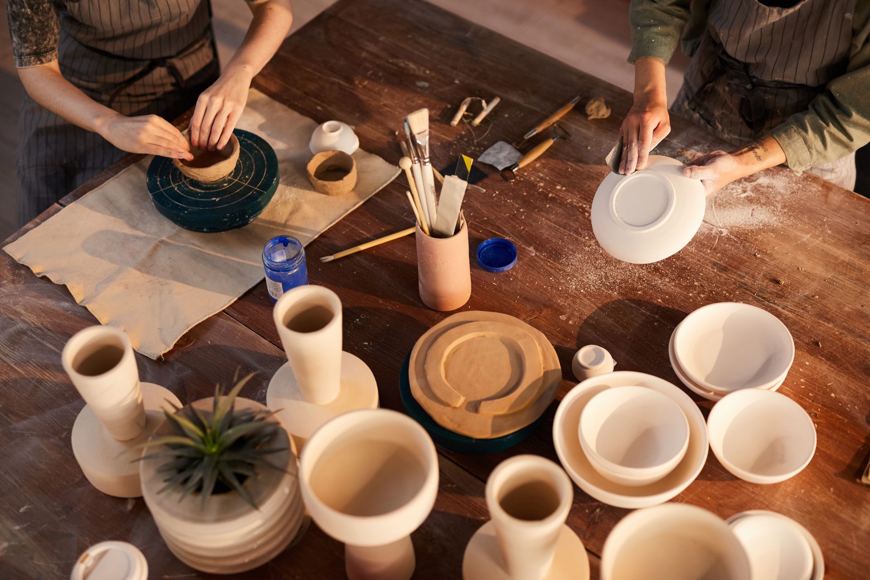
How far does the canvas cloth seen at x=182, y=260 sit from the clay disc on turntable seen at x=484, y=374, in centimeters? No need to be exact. 59 cm
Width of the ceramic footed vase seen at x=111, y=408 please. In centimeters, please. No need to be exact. 14 cm
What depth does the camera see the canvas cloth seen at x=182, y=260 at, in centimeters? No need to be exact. 166 cm
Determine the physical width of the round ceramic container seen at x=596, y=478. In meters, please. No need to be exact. 0.21 m
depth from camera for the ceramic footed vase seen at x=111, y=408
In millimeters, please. 1255 mm
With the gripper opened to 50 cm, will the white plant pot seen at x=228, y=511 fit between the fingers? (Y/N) Y
